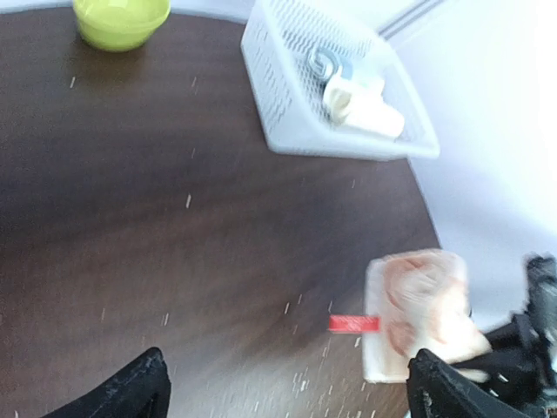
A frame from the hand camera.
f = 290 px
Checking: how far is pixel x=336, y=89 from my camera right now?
~0.428 m.

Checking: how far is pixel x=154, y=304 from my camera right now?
~0.224 m.

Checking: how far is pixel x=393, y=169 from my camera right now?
~0.546 m.

